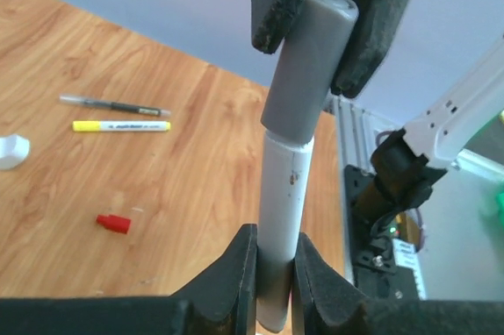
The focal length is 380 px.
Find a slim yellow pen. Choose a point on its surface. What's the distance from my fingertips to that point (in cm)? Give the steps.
Where the fingertips would meet: pixel (274, 235), depth ≈ 14.9 cm
Slim yellow pen: pixel (120, 125), depth ≈ 48.8 cm
Forward = object depth - fingertip depth = 48.8 - 14.9 = 33.9 cm
Right of the fingertips ≈ -20.0 cm
Down from the fingertips ≈ -9.9 cm
Distance = √(forward² + right² + down²) = √(33.9² + (-20.0)² + (-9.9)²) = 40.6 cm
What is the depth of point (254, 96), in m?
0.676
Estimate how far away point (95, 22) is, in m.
0.624
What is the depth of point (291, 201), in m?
0.101
